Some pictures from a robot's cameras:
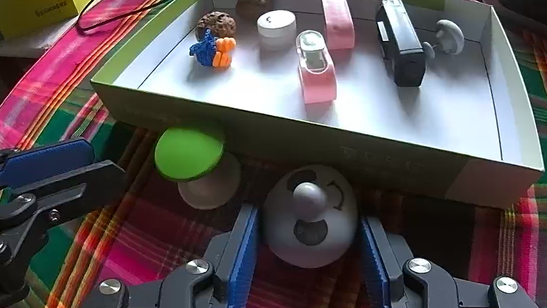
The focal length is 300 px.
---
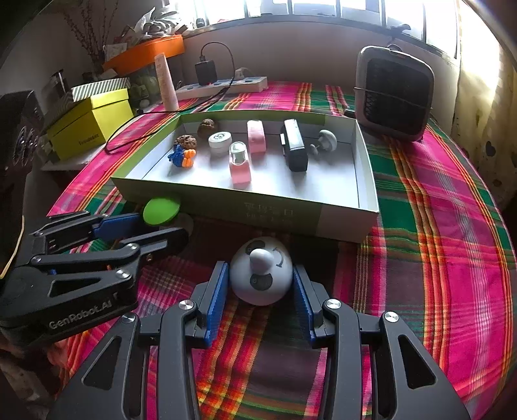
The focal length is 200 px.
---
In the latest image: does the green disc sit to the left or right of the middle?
left

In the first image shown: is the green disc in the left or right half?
left

